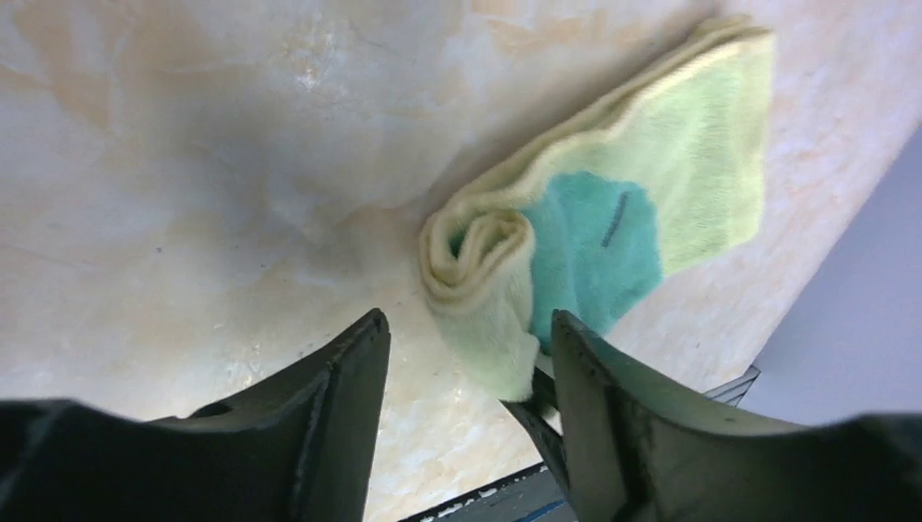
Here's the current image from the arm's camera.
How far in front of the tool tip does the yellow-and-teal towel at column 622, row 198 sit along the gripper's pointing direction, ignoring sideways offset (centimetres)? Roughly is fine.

7 centimetres

